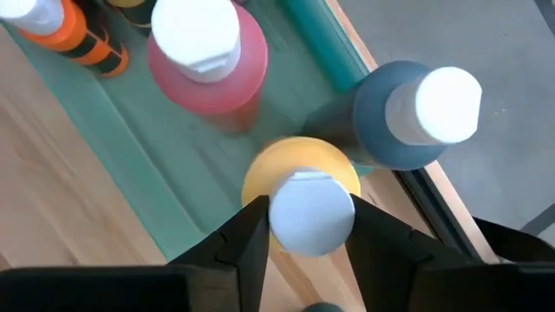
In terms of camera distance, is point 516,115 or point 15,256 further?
point 516,115

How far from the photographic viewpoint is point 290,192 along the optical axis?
0.285ft

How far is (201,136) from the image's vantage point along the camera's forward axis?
24.7 centimetres

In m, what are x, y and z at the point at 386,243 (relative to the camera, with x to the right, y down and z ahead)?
(0.025, 0.021, 0.069)

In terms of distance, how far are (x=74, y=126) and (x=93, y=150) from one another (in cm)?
2.5

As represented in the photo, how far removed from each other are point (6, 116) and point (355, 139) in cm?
28.2

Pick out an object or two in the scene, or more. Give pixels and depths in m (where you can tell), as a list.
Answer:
- ochre-yellow paint bottle (299, 166)
- grey bottle (401, 130): 0.108 m

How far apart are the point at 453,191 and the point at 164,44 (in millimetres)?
274

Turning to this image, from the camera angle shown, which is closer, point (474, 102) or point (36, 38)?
point (474, 102)

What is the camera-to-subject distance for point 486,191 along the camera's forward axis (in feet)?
3.922

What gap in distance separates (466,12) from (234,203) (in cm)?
139.2

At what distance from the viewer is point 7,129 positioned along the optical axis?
0.229m

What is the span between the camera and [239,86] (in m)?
0.115

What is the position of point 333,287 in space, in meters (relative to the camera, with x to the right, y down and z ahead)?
(0.047, 0.123, 0.262)

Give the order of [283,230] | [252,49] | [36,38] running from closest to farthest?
[283,230] → [252,49] → [36,38]

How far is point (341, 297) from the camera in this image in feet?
0.862

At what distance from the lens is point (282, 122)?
0.254m

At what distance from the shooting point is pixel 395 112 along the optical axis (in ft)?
0.351
